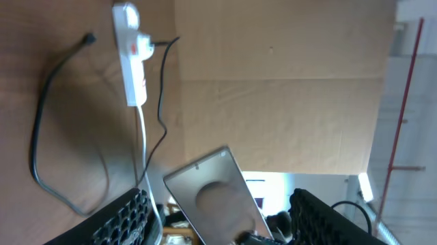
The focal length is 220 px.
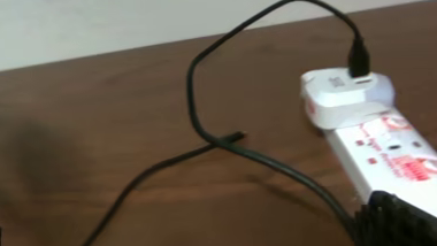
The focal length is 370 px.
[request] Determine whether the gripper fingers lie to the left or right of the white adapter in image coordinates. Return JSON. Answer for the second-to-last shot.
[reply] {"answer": "right"}
